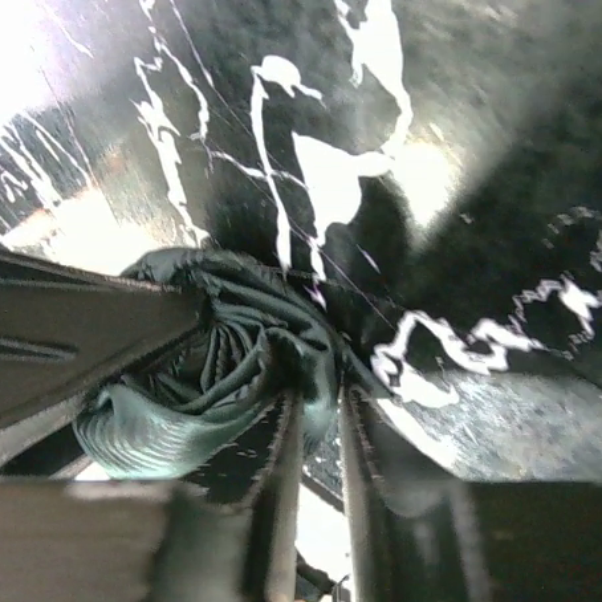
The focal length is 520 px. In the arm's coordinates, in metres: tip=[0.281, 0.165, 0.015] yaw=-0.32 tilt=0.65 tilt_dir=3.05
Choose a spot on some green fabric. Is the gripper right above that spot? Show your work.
Green fabric: at (157, 423)
Going straight down, the gripper lands at: (320, 391)
Error right in the image ≈ -0.018 m
Error up in the image ≈ 0.022 m (measured parallel to the ground, though from here the point appears below the landing spot)
Image right, in the arm's axes = (cos(yaw), sin(yaw)) = (cos(-0.32), sin(-0.32)) = (0.949, -0.315)
Image up, in the arm's axes = (-sin(yaw), cos(yaw)) = (0.315, 0.949)
Move = error right * image right + error up * image up = -0.018 * (0.949, -0.315) + 0.022 * (0.315, 0.949) = (-0.010, 0.027) m
New position = tip + move = (0.281, 0.165) + (-0.010, 0.027) = (0.271, 0.192) m
Length of the move = sqrt((-0.010)^2 + 0.027^2) = 0.029 m
Lined up (within 0.02 m)? 0.029 >= 0.02, so no
